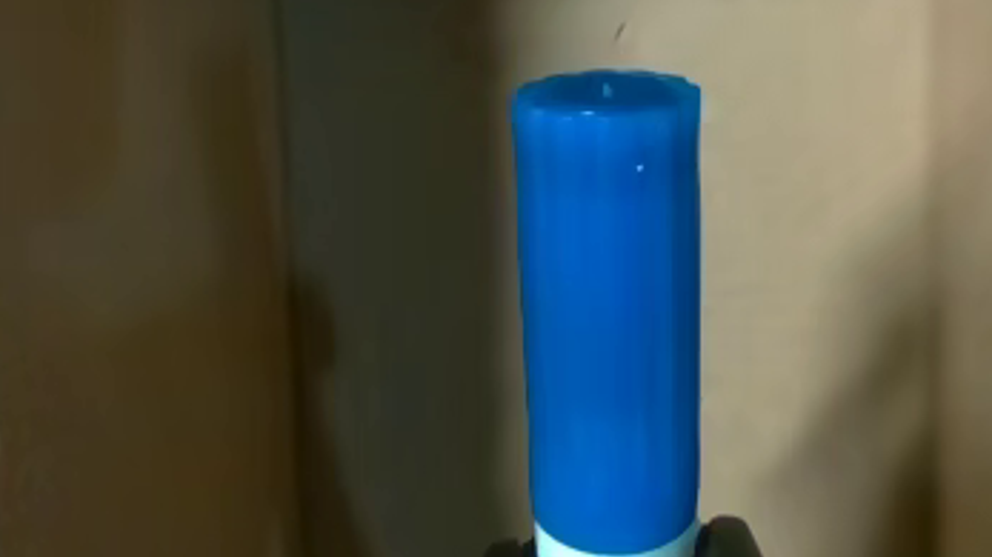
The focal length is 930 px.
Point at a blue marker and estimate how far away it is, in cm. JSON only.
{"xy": [604, 124], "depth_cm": 6.8}
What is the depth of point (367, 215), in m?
0.185
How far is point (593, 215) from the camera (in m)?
0.070
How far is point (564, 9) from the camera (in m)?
0.183
